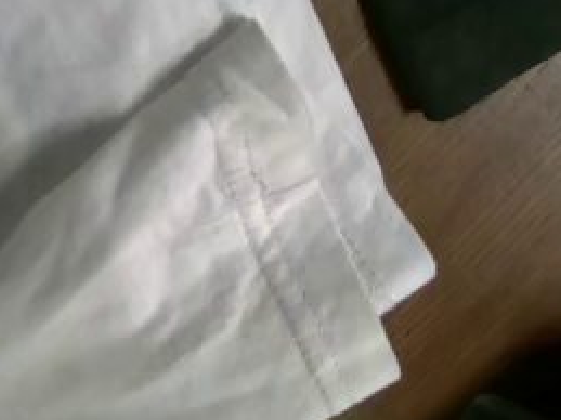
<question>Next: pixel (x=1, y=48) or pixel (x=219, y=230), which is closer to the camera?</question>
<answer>pixel (x=1, y=48)</answer>
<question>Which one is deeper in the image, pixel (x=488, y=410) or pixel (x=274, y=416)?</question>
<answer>pixel (x=274, y=416)</answer>
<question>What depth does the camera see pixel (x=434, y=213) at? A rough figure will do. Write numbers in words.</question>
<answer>twenty centimetres</answer>
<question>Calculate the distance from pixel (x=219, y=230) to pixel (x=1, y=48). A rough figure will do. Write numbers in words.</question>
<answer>seven centimetres</answer>
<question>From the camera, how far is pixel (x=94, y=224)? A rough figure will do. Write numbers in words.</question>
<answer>sixteen centimetres</answer>
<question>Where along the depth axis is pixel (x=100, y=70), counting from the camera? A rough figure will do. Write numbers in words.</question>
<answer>fifteen centimetres</answer>
